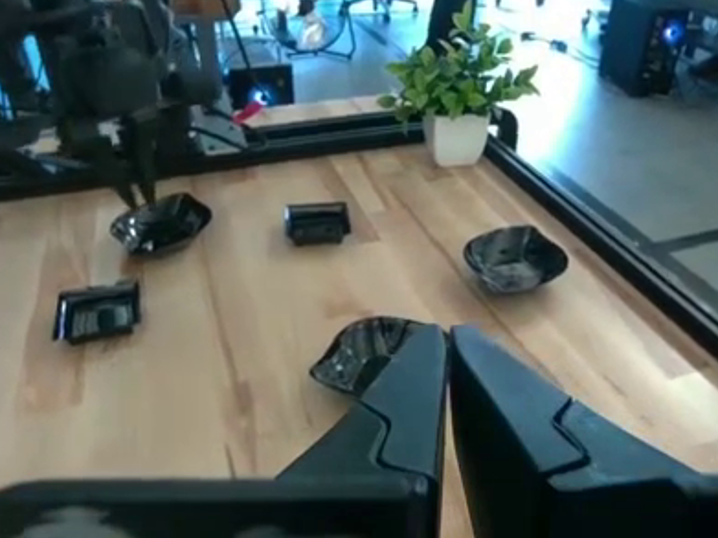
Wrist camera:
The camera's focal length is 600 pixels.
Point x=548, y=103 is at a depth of 128.9 in.
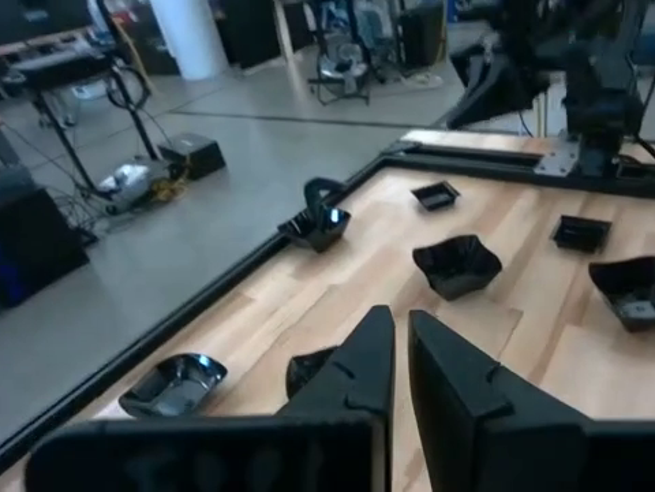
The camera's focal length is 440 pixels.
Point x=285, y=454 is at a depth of 1.4 in.
